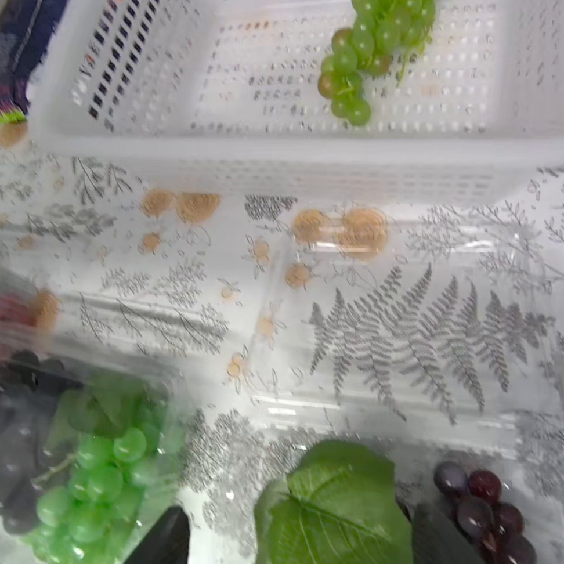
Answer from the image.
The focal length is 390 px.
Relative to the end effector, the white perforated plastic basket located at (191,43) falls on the left.
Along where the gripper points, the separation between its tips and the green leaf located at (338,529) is 2.3 in.
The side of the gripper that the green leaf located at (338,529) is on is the right.
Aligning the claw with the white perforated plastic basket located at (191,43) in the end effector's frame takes 4.0 in to the left and 5.1 in up.
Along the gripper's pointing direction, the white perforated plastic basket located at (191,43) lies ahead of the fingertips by 14.7 in.
